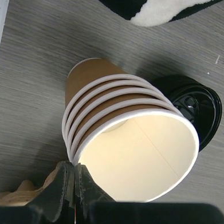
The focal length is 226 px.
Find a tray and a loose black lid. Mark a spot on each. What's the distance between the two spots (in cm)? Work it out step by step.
Tray: at (24, 194), depth ≈ 29.3 cm
Loose black lid: at (196, 109), depth ≈ 26.2 cm
Offset in the image plane ≈ 23.5 cm
Depth offset = 29.3 − 26.2 = 3.1 cm
Straight-line distance = √(offset in the image plane² + depth offset²) = √(23.5² + 3.1²) = 23.7 cm
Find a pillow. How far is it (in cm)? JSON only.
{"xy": [164, 8], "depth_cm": 21.2}
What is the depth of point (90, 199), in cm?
8.5
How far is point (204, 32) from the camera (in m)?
0.25
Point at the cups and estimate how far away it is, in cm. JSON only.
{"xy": [124, 126], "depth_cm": 20.5}
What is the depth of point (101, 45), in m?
0.24
